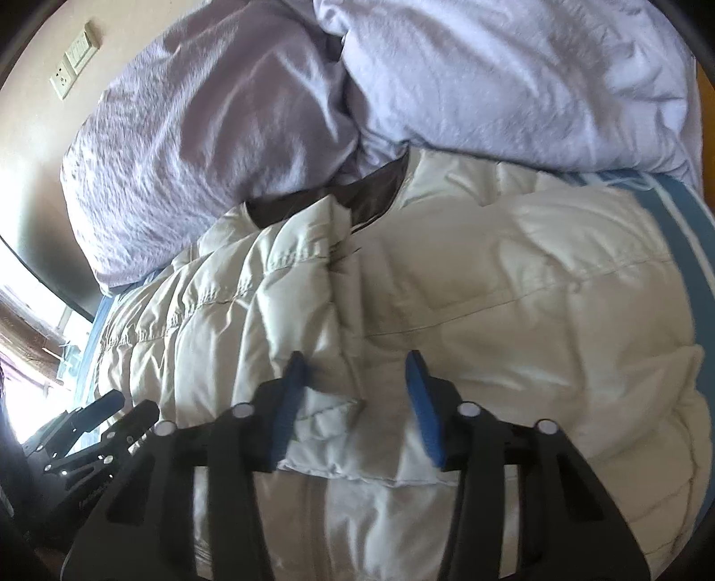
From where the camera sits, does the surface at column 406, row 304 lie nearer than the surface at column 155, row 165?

Yes

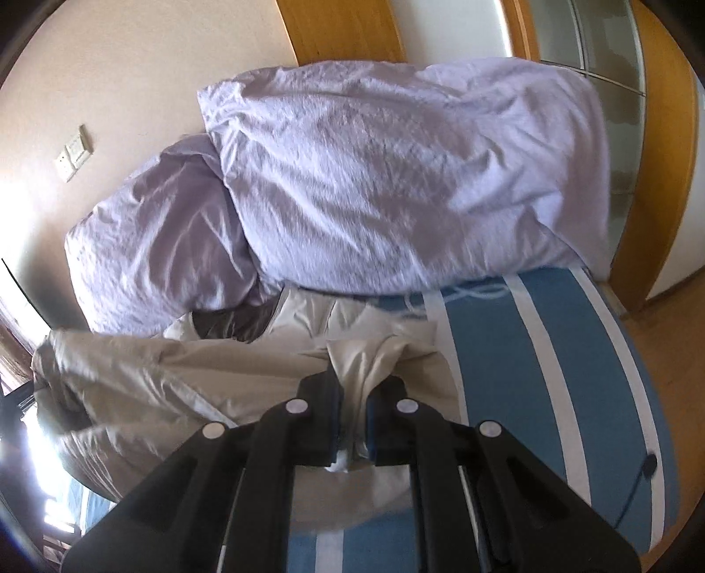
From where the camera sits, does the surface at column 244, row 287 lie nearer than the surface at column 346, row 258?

No

